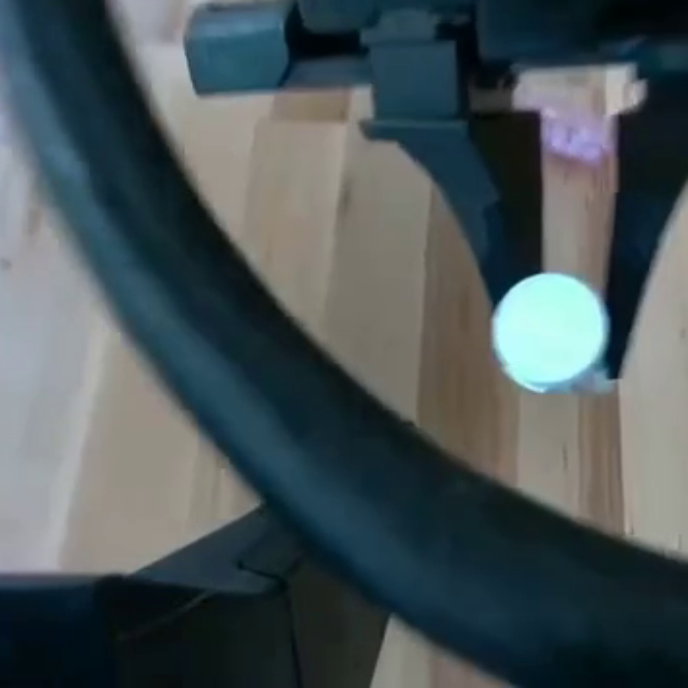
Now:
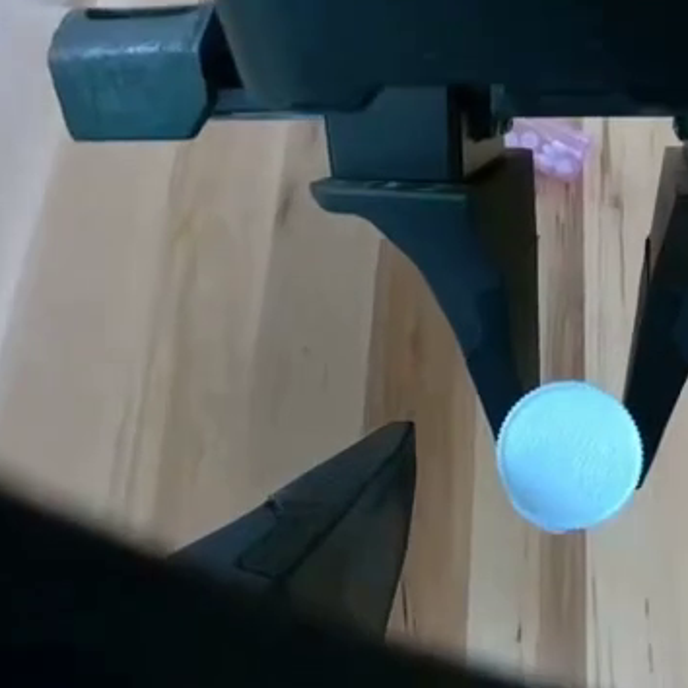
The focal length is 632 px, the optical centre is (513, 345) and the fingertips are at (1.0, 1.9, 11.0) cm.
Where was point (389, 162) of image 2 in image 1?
[416, 101]
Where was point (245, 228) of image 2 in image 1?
[313, 219]
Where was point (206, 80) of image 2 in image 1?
[288, 46]
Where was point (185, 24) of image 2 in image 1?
[276, 10]
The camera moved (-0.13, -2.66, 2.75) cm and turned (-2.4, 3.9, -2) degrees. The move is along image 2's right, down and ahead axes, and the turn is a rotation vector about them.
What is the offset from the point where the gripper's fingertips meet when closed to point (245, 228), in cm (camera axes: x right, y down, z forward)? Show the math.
Same point in image 1: (313, 219)
Lens distortion: small
With the camera's turn undone = (313, 219) rotated by (2.4, -3.9, 2) degrees = (268, 180)
Parallax in y = 180 − 228 = -48 px
Pixels from centre = 180 − 345 = -165 px
Depth = (focal length × move down − pixels from centre × move ahead) ÷ parallax = (632 × (-2.66) − (-165) × 2.75) ÷ (-48) = (-1681.12 − (-453.75)) ÷ (-48) = -1227.37 ÷ (-48) = 25.6 cm
Right of the camera = (x − centre x) × depth ÷ focal length = (245 − 513) × 25.6 ÷ 632 = -10.9 cm
Down from the camera = (y − centre y) × depth ÷ focal length = (228 − 345) × 25.6 ÷ 632 = -4.7 cm
From the fingertips = (right, down, depth) − fingertips = (-10.9, -4.7, 25.6) − (1.0, 1.9, 11.0) = (-11.9, -6.6, 14.6) cm
Between the fingers? no
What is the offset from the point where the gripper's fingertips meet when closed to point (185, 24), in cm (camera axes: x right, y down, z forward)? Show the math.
Same point in image 1: (276, 10)
Lens distortion: small
With the camera's turn undone = (276, 10) rotated by (2.4, -3.9, 2) degrees = (232, -44)
Parallax in y = -44 − 24 = -68 px
Pixels from centre = -44 − 345 = -389 px
Depth = (focal length × move down − pixels from centre × move ahead) ÷ parallax = (632 × (-2.66) − (-389) × 2.75) ÷ (-68) = (-1681.12 − (-1069.75)) ÷ (-68) = -611.37 ÷ (-68) = 9.0 cm
Right of the camera = (x − centre x) × depth ÷ focal length = (185 − 513) × 9.0 ÷ 632 = -4.7 cm
Down from the camera = (y − centre y) × depth ÷ focal length = (24 − 345) × 9.0 ÷ 632 = -4.6 cm
From the fingertips = (right, down, depth) − fingertips = (-4.7, -4.6, 9.0) − (1.0, 1.9, 11.0) = (-5.7, -6.5, -2.0) cm
Between the fingers? no
